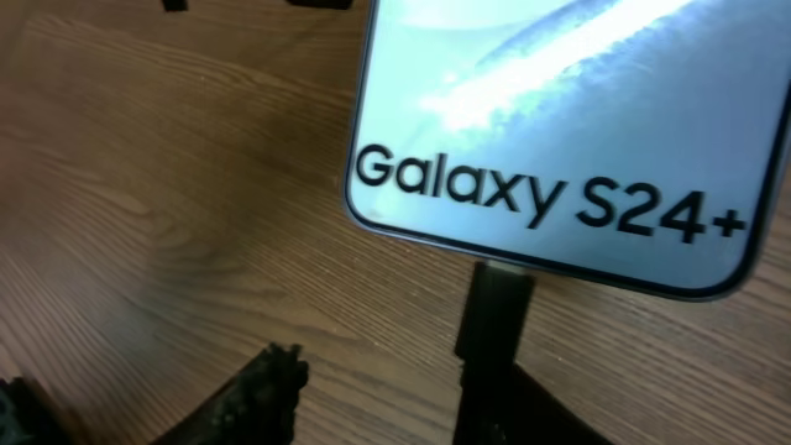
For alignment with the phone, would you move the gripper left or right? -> right
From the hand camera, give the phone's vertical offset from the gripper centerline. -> up: 2.1 in
